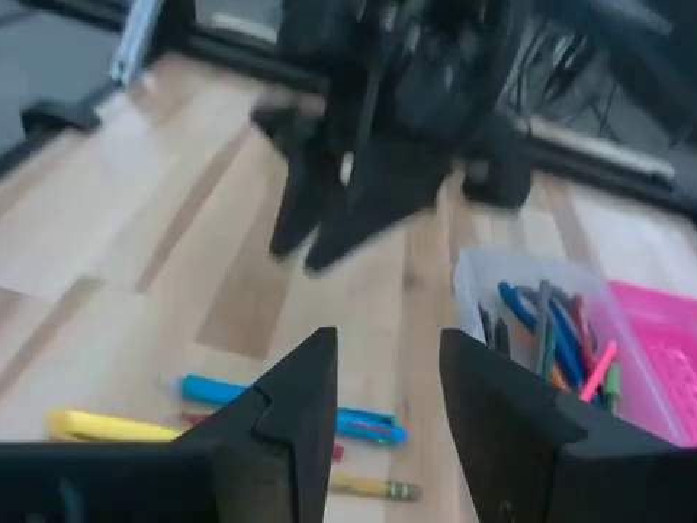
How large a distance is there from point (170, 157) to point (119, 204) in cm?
8.2

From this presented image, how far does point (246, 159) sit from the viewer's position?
463 millimetres

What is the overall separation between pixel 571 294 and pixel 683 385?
11.4 centimetres

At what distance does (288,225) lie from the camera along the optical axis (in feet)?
0.899

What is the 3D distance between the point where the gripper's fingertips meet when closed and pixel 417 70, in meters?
0.163

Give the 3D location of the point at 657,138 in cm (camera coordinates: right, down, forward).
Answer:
(230.0, -91.5, 350.6)

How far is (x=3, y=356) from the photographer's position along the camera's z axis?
25.9 cm

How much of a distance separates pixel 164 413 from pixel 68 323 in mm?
86

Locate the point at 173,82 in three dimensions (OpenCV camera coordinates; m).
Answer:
(-0.199, -0.204, 0.535)

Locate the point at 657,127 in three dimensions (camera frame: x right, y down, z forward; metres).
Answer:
(2.402, -1.046, 3.662)

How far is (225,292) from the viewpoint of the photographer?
334 mm

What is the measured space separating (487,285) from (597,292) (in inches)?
3.58

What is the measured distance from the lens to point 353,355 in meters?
0.325

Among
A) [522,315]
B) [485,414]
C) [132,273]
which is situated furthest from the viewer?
[522,315]

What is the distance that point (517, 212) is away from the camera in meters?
0.530

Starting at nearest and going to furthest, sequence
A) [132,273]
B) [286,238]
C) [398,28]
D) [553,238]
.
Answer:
1. [398,28]
2. [286,238]
3. [132,273]
4. [553,238]

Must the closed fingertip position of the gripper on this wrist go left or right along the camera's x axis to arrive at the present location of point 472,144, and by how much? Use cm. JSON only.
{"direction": "right", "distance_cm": 4.8}

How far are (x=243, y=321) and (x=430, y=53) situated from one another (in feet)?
0.664

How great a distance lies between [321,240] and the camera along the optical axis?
0.823 feet

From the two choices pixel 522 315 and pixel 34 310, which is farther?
pixel 522 315

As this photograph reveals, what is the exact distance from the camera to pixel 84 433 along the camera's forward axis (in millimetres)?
233

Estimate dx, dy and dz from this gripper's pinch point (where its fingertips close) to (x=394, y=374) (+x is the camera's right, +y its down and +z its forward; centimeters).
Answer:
(2.1, 5.8, 21.3)

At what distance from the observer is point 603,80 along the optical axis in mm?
3613

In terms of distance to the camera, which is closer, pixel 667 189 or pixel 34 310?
pixel 34 310

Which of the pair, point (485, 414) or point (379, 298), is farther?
point (379, 298)

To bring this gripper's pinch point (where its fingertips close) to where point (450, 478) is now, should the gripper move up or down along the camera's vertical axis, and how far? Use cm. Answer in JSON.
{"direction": "down", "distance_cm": 10.9}

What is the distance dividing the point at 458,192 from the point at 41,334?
0.412m
